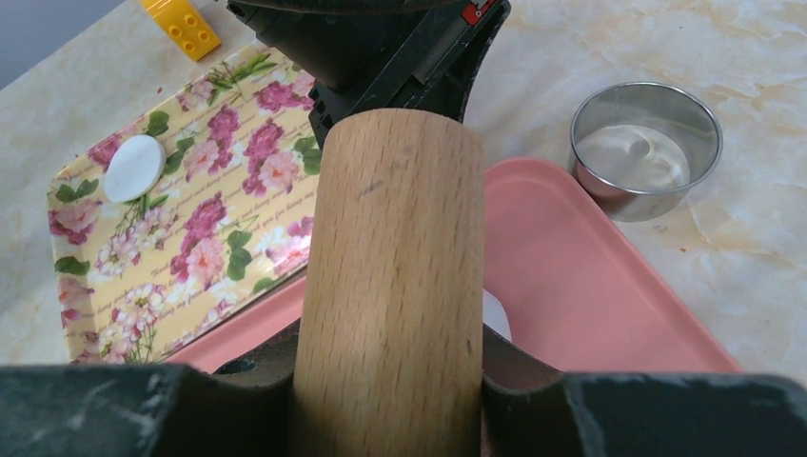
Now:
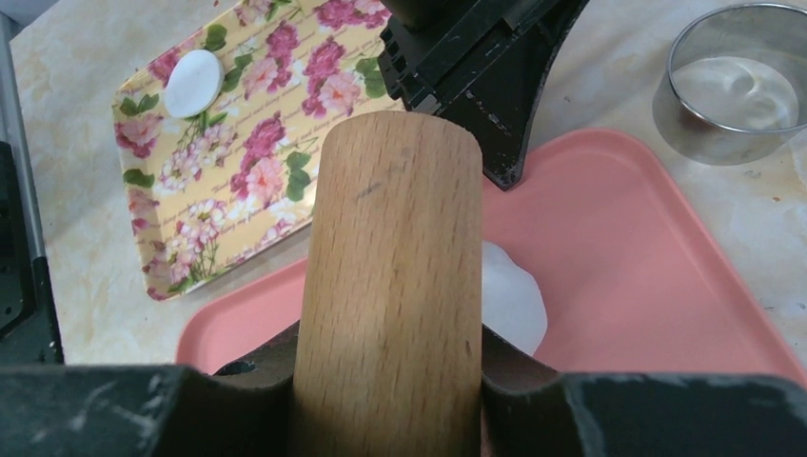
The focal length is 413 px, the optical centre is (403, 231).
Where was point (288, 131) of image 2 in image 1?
[229, 211]
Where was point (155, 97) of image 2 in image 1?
[94, 182]
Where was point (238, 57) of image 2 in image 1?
[180, 141]
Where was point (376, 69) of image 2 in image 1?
[313, 146]
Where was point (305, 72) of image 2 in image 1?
[246, 153]
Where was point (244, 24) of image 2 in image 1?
[186, 109]
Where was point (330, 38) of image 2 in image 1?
[269, 120]
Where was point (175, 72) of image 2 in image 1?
[116, 157]
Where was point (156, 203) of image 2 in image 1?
[91, 291]
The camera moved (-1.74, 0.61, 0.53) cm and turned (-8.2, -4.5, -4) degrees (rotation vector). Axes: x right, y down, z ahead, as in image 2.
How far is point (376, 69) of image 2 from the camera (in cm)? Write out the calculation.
Match in image 1: (313, 146)
Lens distortion: small
Corrected for the turn = (313, 146) rotated by (8.2, 4.5, 4) degrees = (352, 79)
Parallax in x = 352 - 376 = -24 px
Pixels from centre = 352 - 403 = -51 px
Depth = (focal length * move right - pixels from centre * move ahead) / parallax = (413 * (-1.74) - (-51) * 0.53) / (-24) = (-718.62 - (-27.03)) / (-24) = -691.59 / (-24) = 28.8 cm
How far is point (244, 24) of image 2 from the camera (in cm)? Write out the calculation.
Match in image 1: (186, 109)
Lens distortion: small
Corrected for the turn = (186, 109) rotated by (8.2, 4.5, 4) degrees = (226, 33)
Parallax in x = 226 - 244 = -18 px
Pixels from centre = 226 - 403 = -177 px
Depth = (focal length * move right - pixels from centre * move ahead) / parallax = (413 * (-1.74) - (-177) * 0.53) / (-18) = (-718.62 - (-93.81)) / (-18) = -624.81 / (-18) = 34.7 cm
